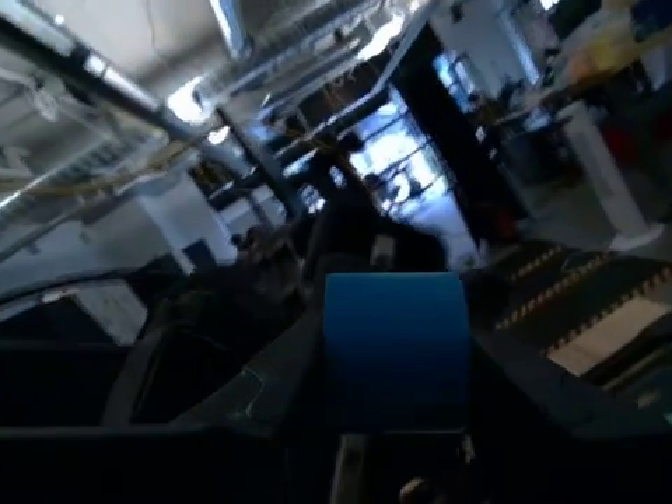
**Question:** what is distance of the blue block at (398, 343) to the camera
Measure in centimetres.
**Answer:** 9.0 cm.

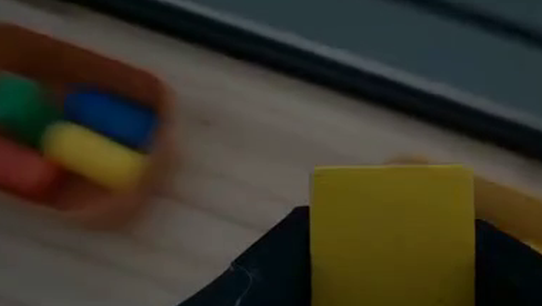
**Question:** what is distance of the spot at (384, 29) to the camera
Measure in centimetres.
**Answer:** 151.8 cm.

